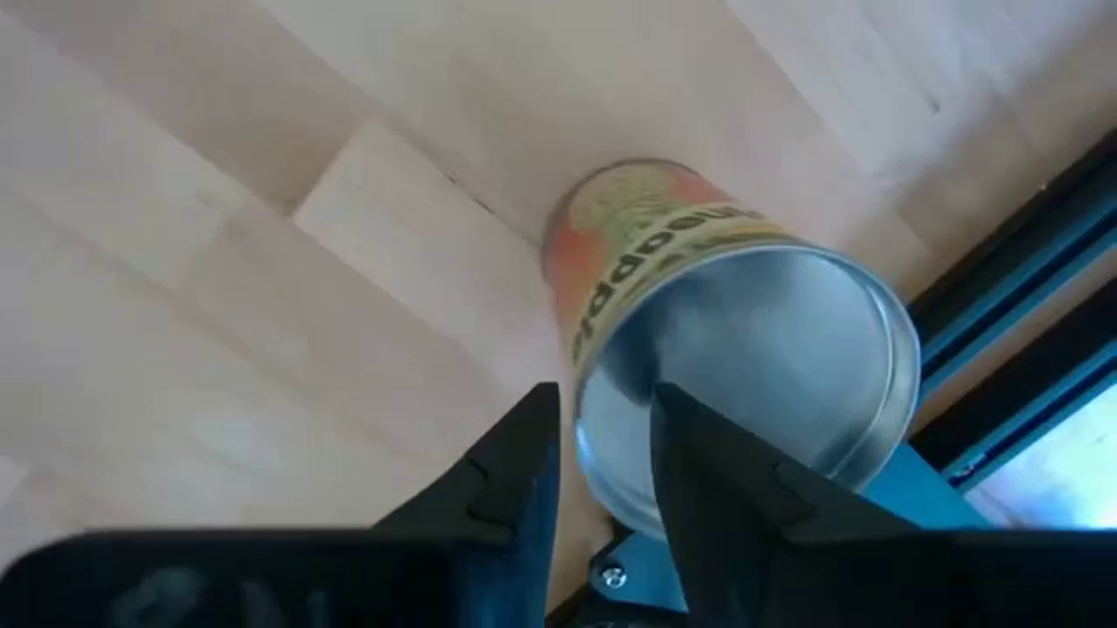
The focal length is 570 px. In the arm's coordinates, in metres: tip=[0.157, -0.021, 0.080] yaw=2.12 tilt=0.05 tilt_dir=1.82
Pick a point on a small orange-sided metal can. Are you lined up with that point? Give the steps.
Small orange-sided metal can: at (733, 368)
Going straight down, the gripper lands at: (606, 394)
Offset right in the image: about 0.028 m
Offset up in the image: about 0.002 m
Image right, in the arm's axes = (cos(yaw), sin(yaw)) = (cos(2.12), sin(2.12)) = (-0.522, 0.853)
Image up, in the arm's axes = (-sin(yaw), cos(yaw)) = (-0.853, -0.522)
Move = offset right * image right + offset up * image up = 0.028 * (-0.522, 0.853) + 0.002 * (-0.853, -0.522) = (-0.016, 0.023) m
Target = tip + move = (0.157, -0.021) + (-0.016, 0.023) = (0.141, 0.002) m
Distance to move = sqrt((-0.016)^2 + 0.023^2) = 0.028 m
Lined up (within 0.02 m)? 0.028 >= 0.02, so no
